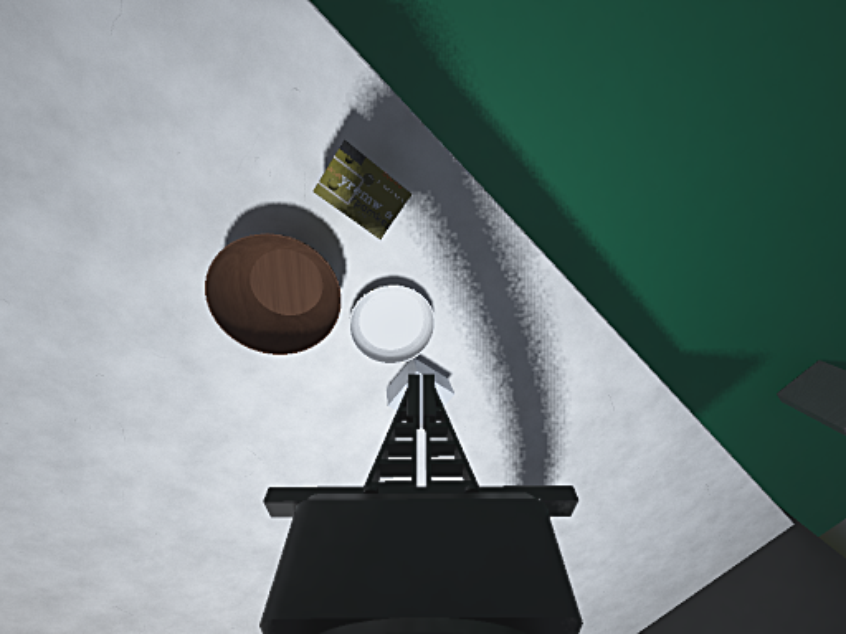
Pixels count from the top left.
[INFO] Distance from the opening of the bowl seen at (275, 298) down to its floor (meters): 0.050 metres
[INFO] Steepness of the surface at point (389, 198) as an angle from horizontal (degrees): 0°
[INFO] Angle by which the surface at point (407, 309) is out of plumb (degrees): 90°
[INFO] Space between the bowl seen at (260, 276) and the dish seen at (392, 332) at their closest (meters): 0.025 metres
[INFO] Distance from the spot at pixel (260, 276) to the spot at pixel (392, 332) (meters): 0.158 metres
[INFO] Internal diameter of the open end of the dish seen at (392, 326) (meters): 0.097 metres
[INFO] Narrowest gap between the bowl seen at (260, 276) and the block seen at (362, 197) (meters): 0.045 metres
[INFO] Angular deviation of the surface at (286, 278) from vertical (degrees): 90°
